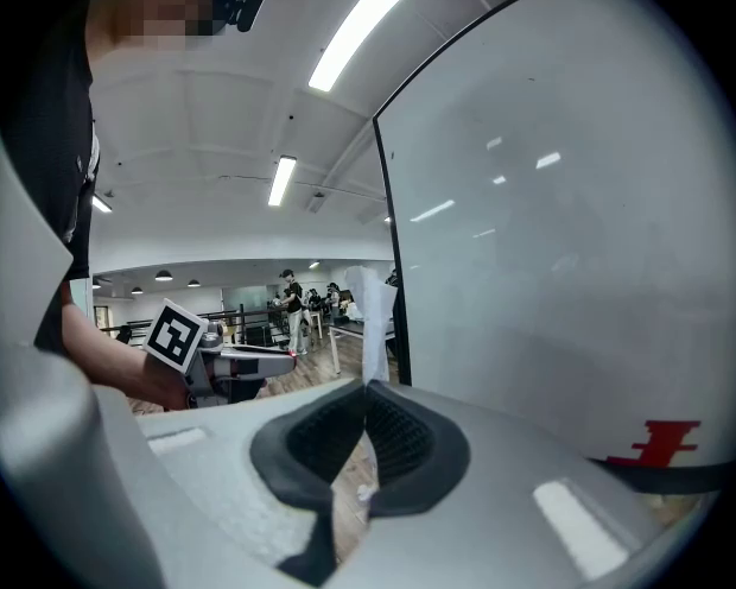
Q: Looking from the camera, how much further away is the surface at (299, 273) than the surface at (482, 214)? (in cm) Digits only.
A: 430.0
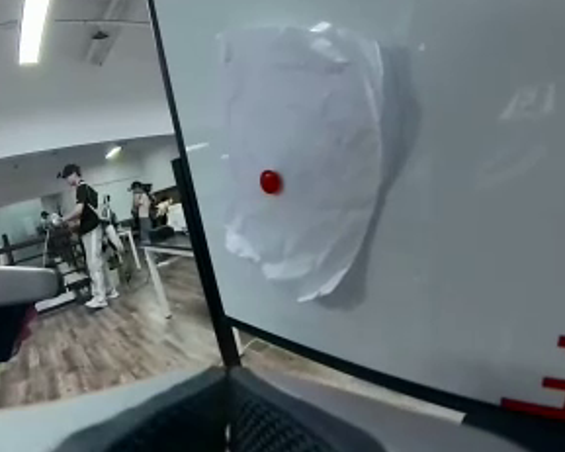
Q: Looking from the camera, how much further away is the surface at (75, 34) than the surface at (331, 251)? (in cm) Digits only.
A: 251.4
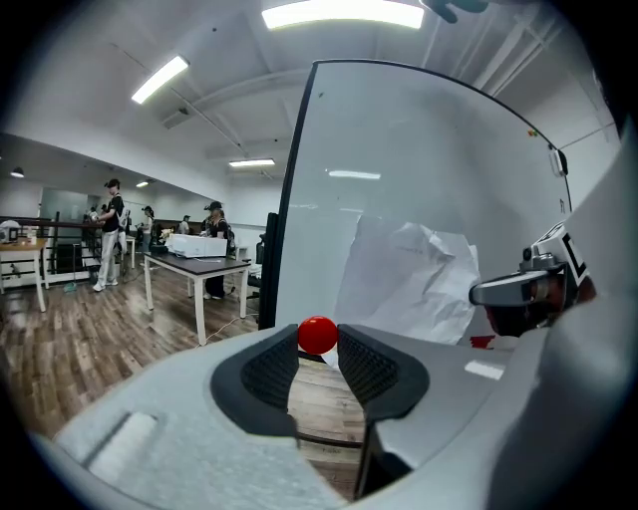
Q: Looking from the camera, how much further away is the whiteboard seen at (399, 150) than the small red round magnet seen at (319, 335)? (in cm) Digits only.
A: 17.5
